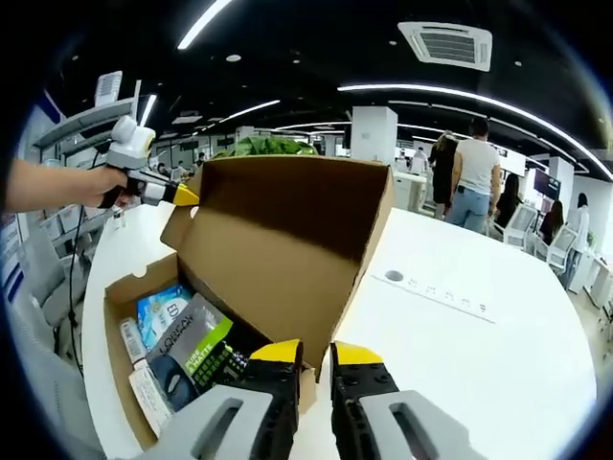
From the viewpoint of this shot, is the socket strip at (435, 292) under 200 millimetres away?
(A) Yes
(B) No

B

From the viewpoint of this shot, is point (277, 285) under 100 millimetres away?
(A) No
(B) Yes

A

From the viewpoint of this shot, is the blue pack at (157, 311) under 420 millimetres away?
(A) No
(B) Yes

B

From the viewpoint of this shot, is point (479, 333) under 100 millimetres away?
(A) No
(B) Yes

A

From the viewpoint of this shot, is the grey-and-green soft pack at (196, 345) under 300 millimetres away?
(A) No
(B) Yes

B

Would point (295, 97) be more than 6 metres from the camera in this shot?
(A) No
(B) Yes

A

